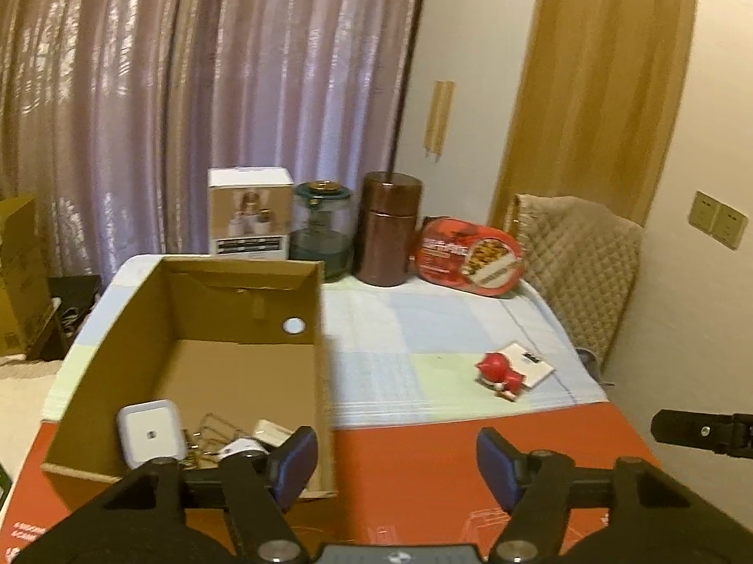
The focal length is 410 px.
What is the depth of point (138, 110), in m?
1.114
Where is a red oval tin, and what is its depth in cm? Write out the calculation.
Position in the image: (468, 256)
Opposite edges: (416, 245), (523, 270)
Size in the image = sqrt((523 - 416)^2 + (270 - 245)^2) = 110 px
Physical size ≈ 21.1 cm
Distance from the camera = focal length * physical size / size in the image = 410 * 21.1 / 110 = 78.6 cm
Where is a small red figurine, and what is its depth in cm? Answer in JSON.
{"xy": [499, 372], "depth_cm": 53.6}
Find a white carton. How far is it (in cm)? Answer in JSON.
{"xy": [251, 217], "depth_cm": 60.0}
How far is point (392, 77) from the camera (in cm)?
130.6
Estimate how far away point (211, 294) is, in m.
0.489
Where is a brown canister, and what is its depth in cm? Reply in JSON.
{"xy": [389, 234], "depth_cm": 70.2}
